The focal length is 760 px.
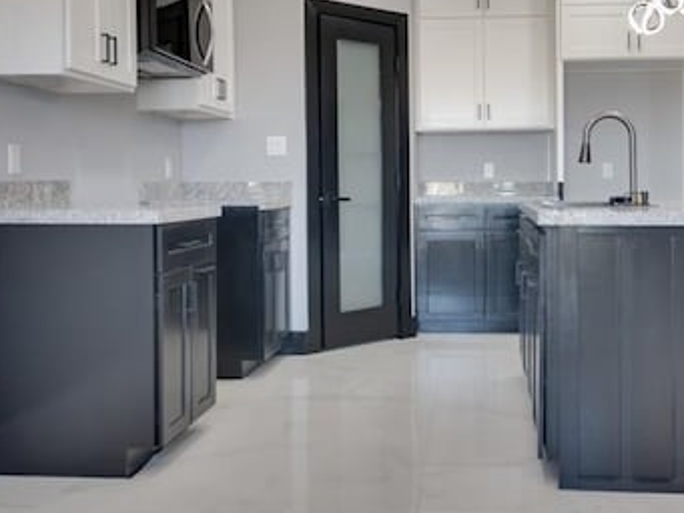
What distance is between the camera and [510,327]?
16.8ft

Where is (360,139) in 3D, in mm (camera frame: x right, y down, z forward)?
(122, -760, 4904)

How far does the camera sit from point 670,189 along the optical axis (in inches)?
215

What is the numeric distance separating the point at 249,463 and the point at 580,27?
11.9 ft

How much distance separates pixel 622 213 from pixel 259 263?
86.4 inches

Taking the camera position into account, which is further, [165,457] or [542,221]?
[165,457]

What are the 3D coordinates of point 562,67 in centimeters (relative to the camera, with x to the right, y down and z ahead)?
(154, -132, 513)

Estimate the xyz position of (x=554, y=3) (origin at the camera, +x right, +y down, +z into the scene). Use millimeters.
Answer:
(1468, -1753, 5040)

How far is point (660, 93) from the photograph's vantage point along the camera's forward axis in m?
5.40

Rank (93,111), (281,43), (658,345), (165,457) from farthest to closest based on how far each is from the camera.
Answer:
(281,43) > (93,111) > (165,457) > (658,345)

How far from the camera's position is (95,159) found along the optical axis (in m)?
3.63

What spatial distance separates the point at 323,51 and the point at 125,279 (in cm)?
239

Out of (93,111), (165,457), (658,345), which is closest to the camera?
(658,345)

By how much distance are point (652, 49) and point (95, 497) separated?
4239mm

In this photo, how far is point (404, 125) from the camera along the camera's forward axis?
16.5 feet

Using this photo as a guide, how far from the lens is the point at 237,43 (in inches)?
183

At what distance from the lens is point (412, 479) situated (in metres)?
2.69

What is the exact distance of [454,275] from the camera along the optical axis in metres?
5.13

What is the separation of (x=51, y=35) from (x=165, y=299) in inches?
40.1

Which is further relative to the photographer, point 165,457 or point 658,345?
point 165,457

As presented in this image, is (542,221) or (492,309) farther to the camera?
(492,309)

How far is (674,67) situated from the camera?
17.5 ft

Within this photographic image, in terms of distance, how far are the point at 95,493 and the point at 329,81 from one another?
2826 millimetres
